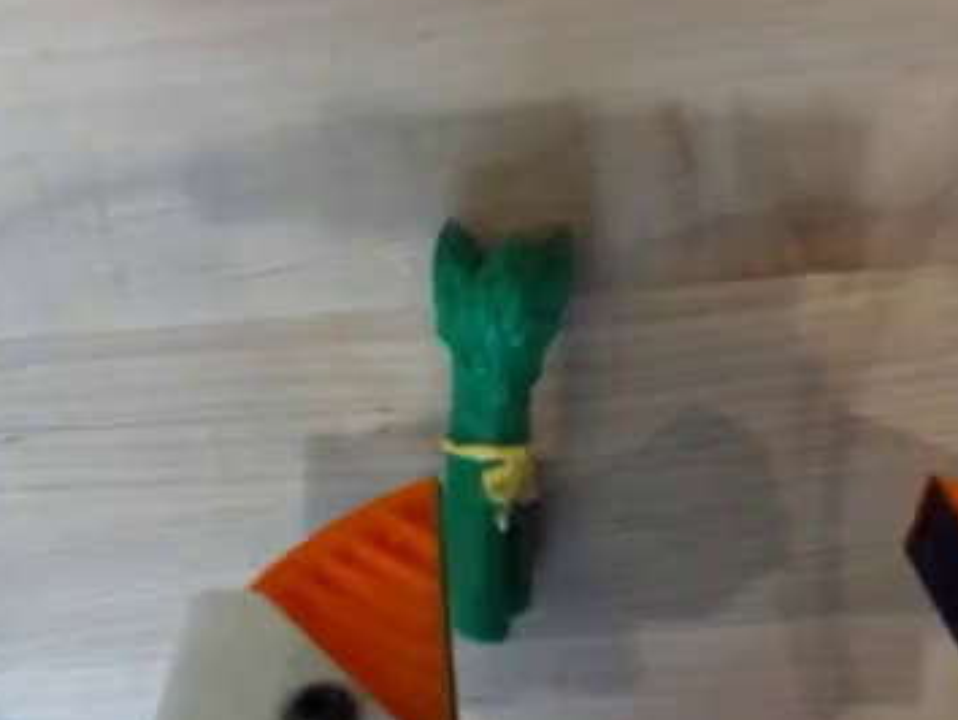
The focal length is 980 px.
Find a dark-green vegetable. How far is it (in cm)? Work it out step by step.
Location: (488, 423)
Opposite edges: (476, 640), (505, 235)
Apparent span = √((505 − 476)² + (640 − 235)²) = 406 px
Actual span ≈ 9.6 cm
Depth = focal length × actual span ÷ apparent span = 980 × 9.6 ÷ 406 = 23.2 cm
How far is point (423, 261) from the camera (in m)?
0.251
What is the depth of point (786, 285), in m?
0.249
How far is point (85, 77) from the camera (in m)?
0.246
